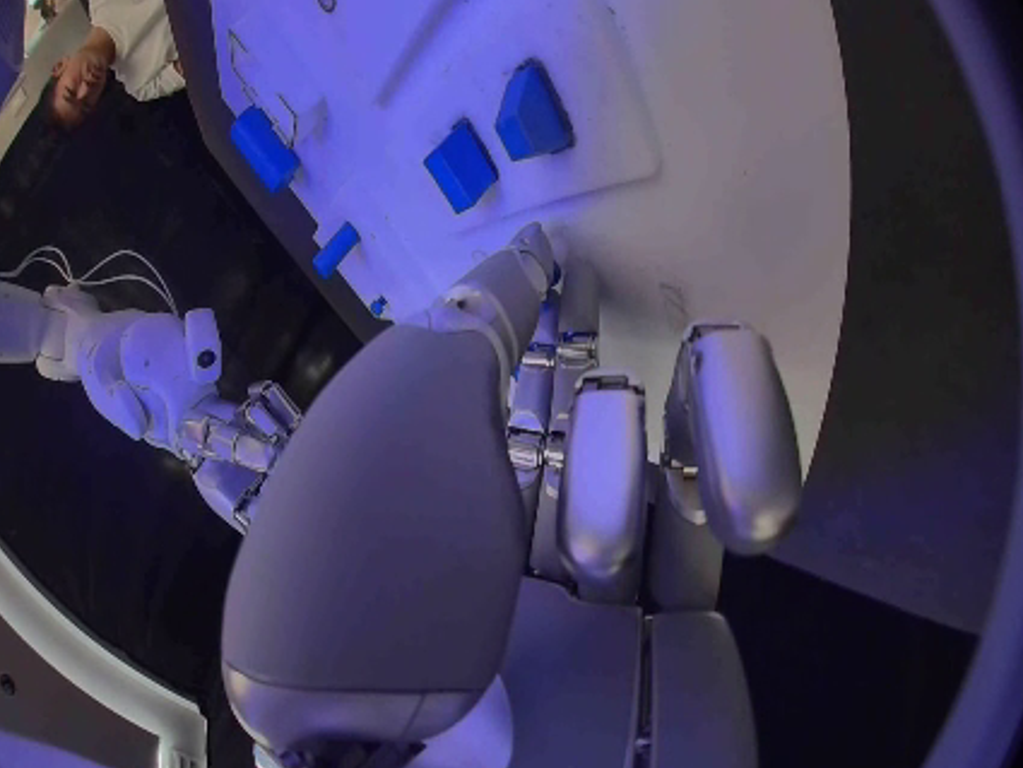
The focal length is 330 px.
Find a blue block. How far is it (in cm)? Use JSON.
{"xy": [533, 121], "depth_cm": 7.4}
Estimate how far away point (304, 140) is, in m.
0.196
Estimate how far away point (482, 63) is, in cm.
8.2
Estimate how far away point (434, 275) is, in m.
0.218
